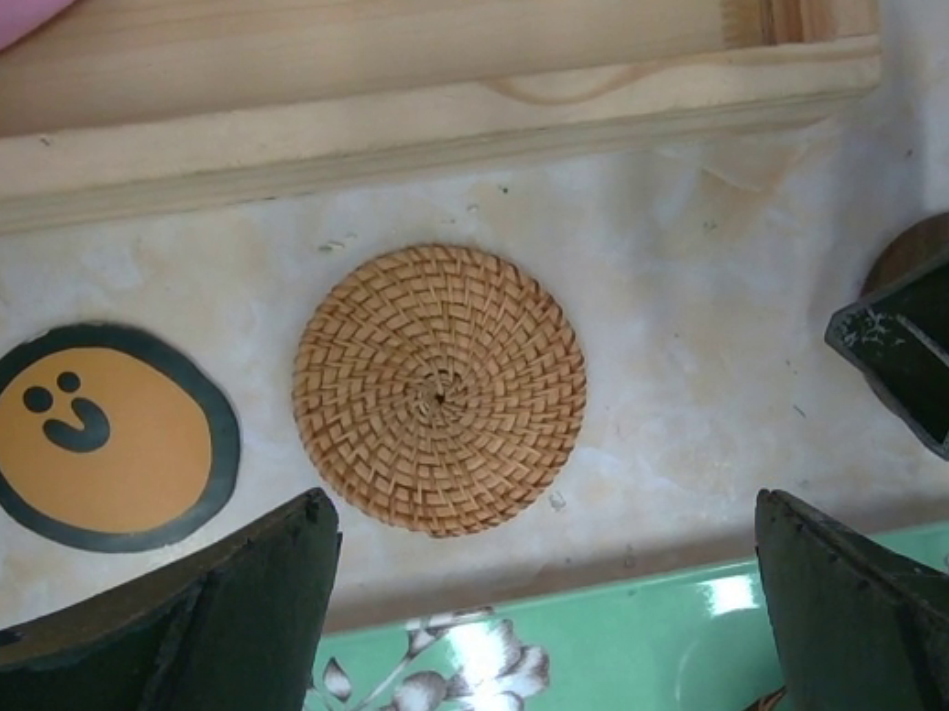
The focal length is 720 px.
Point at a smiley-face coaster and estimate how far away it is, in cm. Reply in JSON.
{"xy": [103, 440], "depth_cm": 25.4}
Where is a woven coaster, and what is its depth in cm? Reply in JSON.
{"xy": [442, 372], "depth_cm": 26.6}
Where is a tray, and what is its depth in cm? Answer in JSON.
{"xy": [173, 92], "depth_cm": 24.0}
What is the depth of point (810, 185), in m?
0.278
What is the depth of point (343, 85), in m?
0.246
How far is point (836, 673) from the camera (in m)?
0.107
